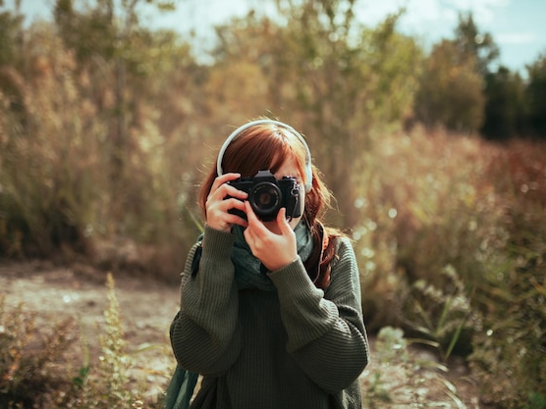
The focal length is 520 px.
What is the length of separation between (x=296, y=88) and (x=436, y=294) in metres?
3.21

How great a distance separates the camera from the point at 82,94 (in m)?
5.94

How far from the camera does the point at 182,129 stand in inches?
206

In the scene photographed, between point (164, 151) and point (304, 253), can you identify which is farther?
point (164, 151)

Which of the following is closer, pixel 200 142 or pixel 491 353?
pixel 491 353

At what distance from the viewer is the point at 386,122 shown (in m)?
5.03

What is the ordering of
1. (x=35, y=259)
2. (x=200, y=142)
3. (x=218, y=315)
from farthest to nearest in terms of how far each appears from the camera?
(x=200, y=142), (x=35, y=259), (x=218, y=315)

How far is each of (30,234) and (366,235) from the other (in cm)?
281

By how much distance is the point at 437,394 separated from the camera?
243cm

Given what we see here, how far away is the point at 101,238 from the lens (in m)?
4.43

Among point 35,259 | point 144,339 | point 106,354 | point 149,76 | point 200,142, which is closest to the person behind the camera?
point 106,354

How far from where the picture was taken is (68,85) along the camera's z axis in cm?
412

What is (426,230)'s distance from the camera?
3.88 metres

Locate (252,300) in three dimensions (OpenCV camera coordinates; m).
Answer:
(-0.06, 0.26, 1.44)

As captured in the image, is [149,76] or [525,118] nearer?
[149,76]

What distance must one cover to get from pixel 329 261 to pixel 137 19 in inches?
193

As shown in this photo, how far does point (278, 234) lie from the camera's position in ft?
4.32

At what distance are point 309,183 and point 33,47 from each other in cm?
599

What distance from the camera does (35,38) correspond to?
20.3 ft

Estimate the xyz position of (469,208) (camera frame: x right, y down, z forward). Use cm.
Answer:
(138, 3, 368)

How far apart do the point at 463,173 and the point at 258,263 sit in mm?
3188

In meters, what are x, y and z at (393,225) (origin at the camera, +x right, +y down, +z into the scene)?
(0.97, 0.17, 4.21)

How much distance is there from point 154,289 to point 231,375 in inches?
110
